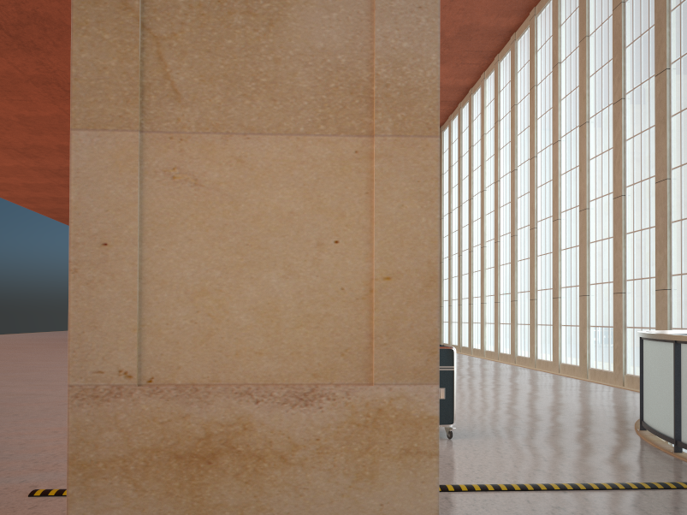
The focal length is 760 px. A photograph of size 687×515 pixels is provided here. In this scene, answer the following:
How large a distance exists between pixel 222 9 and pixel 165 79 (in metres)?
0.75

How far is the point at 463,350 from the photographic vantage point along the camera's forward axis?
52386 millimetres

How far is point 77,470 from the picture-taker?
19.7 feet

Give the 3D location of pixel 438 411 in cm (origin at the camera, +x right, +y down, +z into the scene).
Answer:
(79, 128, 622)

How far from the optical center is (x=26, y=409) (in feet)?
53.2

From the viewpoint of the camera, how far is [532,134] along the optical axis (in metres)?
37.9

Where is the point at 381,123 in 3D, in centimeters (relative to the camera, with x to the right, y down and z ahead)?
(32, -111, 638)

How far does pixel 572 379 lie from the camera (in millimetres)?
24824

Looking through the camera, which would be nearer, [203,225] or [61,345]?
[203,225]

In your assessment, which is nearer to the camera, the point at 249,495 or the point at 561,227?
the point at 249,495

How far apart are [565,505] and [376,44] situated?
5145 millimetres

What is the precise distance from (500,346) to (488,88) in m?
15.9

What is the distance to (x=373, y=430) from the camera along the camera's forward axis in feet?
20.2

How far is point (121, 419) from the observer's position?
604 centimetres

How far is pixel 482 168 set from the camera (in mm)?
47901

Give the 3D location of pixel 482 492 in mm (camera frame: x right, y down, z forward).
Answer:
(1607, 2705, 8574)

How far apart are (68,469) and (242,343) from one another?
5.63 ft

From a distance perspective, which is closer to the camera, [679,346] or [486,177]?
[679,346]

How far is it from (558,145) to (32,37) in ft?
94.3

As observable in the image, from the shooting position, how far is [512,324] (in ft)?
133

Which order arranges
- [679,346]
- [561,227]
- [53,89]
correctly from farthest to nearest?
[53,89]
[561,227]
[679,346]

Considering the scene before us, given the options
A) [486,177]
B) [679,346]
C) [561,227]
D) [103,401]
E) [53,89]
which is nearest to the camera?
[103,401]

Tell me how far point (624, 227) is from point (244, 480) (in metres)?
24.1
